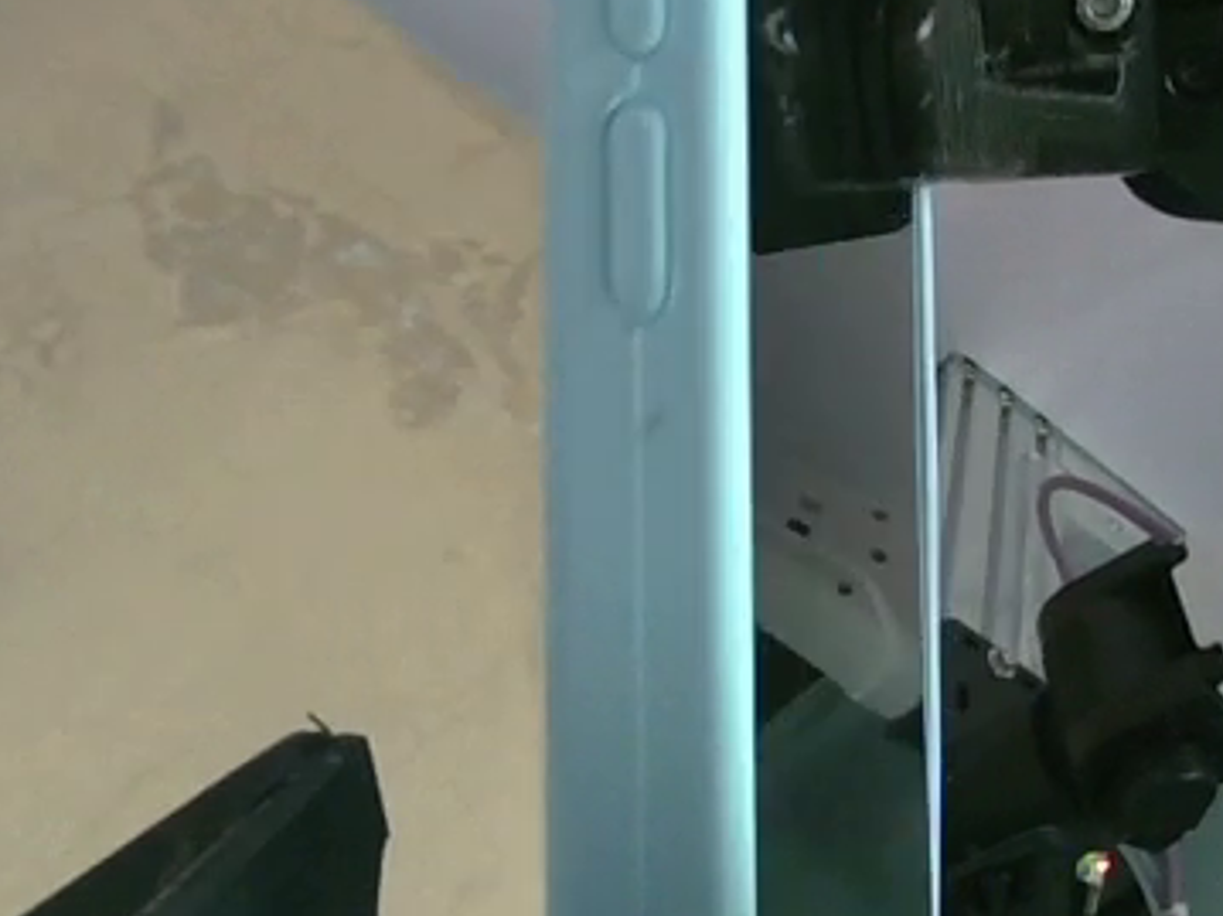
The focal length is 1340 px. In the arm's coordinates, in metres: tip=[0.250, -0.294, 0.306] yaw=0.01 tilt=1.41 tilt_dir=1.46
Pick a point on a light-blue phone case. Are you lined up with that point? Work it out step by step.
Light-blue phone case: at (652, 536)
Where the gripper would land if lowered vertically: below the picture
Offset right in the picture ≈ -0.026 m
Offset up in the picture ≈ -0.006 m (measured in the arm's xy plane; from this camera angle, the point appears above the landing spot)
Picture right, in the arm's axes = (cos(yaw), sin(yaw)) = (cos(0.01), sin(0.01)) = (1.000, 0.010)
Picture up, in the arm's axes = (-sin(yaw), cos(yaw)) = (-0.010, 1.000)
Move = offset right × picture right + offset up × picture up = -0.026 × (1.000, 0.010) + (-0.006) × (-0.010, 1.000) = (-0.026, -0.006) m
Target = tip + move = (0.250, -0.294) + (-0.026, -0.006) = (0.224, -0.300) m
Length of the move = √((-0.026)² + (-0.006)²) = 0.027 m
Lined up (within 0.02 m)? 0.027 ≥ 0.02, so no
